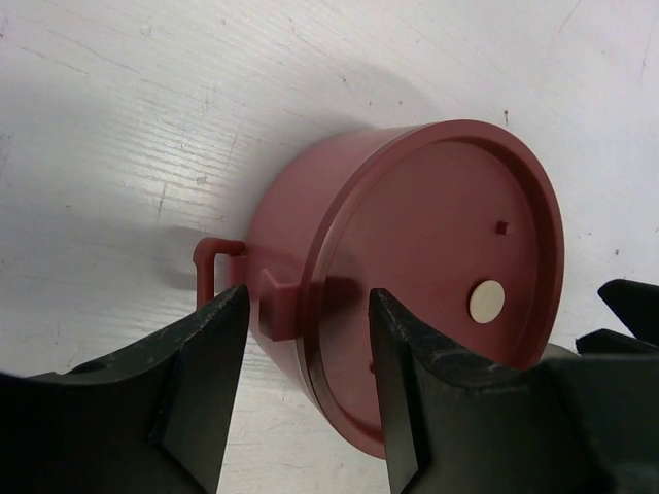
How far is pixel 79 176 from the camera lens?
0.156 meters

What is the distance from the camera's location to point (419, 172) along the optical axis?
156mm

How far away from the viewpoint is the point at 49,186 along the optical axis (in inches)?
5.98

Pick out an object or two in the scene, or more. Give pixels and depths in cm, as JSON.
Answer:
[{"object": "clasp bracket", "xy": [276, 303], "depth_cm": 13.6}]

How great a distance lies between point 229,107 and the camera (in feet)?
0.585

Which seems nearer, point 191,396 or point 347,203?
point 191,396

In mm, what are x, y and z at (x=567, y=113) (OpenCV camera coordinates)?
(182, -101, 296)

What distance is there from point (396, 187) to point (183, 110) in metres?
0.095

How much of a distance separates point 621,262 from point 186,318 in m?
0.418

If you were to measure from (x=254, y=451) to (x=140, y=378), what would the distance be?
175 mm

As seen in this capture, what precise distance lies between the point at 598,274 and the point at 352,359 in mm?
315

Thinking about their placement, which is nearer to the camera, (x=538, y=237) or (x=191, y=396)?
(x=191, y=396)

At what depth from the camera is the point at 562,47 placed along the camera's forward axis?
0.916ft

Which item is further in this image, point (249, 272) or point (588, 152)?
point (588, 152)

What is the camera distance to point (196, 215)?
0.591ft

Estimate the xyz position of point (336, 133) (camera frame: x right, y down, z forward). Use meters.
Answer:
(0.007, -0.060, 0.206)

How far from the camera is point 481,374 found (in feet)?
0.231

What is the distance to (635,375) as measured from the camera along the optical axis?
1.31 inches
